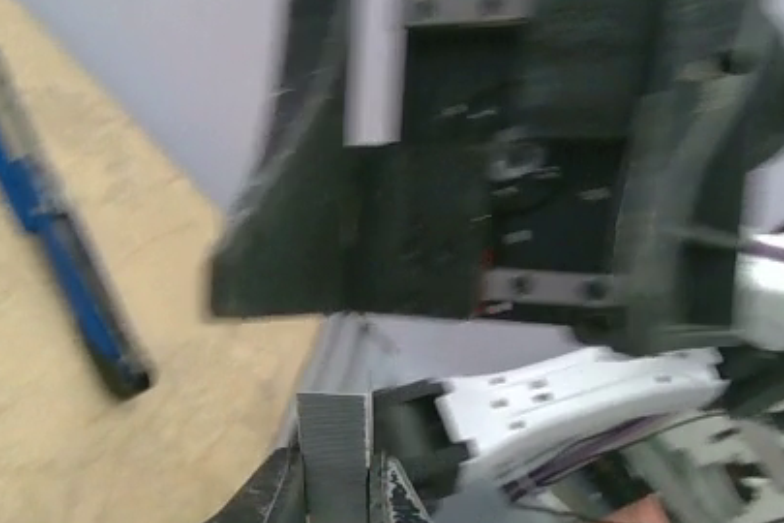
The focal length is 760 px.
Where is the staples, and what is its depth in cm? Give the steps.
Pixel: (333, 452)
Edges: (304, 462), (366, 462)
Apparent span = 366 − 304 = 62 px
True span ≈ 1.1 cm
Distance = focal length × true span ÷ apparent span = 760 × 1.1 ÷ 62 = 13.5 cm
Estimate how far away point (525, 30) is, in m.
0.211
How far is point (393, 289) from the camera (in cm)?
22.2
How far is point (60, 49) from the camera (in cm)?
66.6
